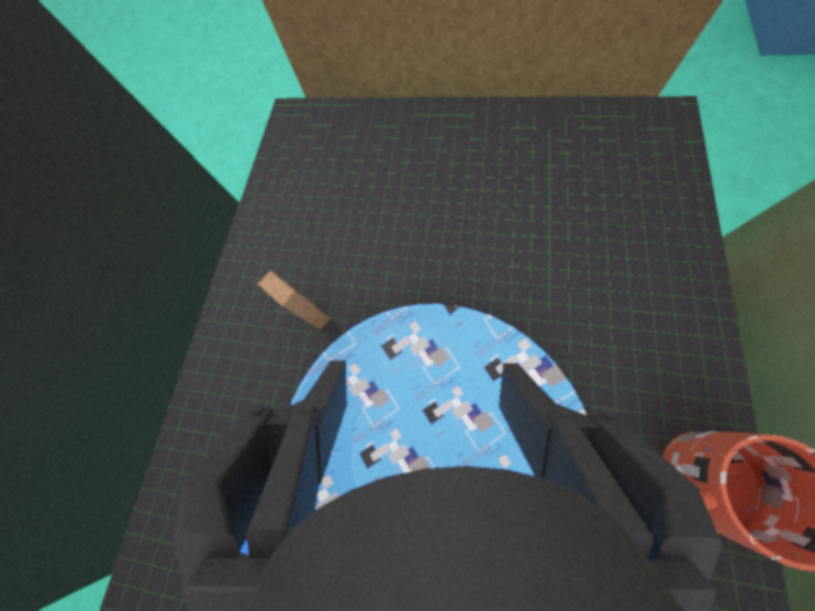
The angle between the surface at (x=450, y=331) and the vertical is 59 deg.
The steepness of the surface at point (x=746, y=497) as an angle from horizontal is 0 deg.
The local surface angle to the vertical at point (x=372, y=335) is 56 deg.
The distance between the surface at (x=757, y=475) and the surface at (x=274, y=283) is 41 cm.
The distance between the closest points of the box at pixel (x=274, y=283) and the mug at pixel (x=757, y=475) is 29 cm.
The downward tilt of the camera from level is 71 deg.
